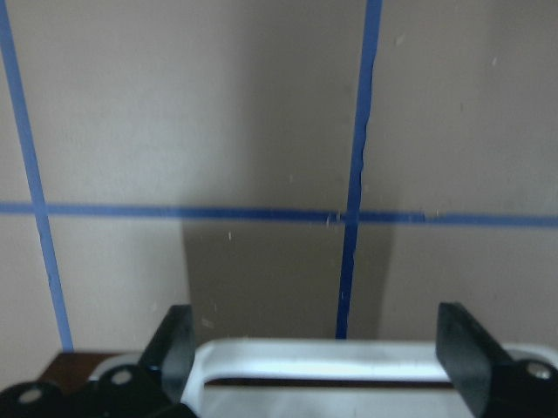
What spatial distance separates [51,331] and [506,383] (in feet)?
1.209

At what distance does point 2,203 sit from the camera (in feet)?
1.018

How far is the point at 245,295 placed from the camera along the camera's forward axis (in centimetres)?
33.7

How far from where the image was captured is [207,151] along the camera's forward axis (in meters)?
0.294

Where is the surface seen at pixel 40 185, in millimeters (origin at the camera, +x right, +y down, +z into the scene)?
(-184, -16, 305)

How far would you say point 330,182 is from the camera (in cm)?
30.2

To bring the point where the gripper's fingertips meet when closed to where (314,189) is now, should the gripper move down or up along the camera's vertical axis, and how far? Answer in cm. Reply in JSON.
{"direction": "up", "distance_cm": 5.2}

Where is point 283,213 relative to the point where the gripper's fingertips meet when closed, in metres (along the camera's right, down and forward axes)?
(-0.013, -0.034, 0.152)

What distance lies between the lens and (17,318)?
348 millimetres

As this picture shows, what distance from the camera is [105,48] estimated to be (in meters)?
0.270

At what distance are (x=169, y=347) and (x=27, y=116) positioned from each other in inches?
9.83

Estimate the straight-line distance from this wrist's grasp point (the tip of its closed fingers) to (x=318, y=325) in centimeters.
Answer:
19.9

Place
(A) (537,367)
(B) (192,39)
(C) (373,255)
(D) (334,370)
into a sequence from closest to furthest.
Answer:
1. (A) (537,367)
2. (D) (334,370)
3. (B) (192,39)
4. (C) (373,255)

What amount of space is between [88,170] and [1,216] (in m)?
0.084

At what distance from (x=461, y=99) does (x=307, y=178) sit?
11.9 cm

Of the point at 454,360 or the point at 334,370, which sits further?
the point at 334,370

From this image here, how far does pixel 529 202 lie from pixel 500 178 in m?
0.032

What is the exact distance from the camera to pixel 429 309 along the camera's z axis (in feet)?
1.116

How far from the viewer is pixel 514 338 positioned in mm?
350

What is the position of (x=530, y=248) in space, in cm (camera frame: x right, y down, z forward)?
(19.2, 3.2, 32.0)

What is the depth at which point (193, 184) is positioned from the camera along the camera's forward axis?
30.3 cm

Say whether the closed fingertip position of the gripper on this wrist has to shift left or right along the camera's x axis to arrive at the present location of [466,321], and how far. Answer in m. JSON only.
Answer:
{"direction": "right", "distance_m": 0.044}

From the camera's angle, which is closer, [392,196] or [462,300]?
[392,196]

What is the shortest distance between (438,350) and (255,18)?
22.2cm

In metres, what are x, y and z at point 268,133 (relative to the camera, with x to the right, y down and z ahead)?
(-0.013, -0.053, 0.289)

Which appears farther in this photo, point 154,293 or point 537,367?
point 154,293

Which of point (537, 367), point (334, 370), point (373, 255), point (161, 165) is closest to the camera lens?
point (537, 367)
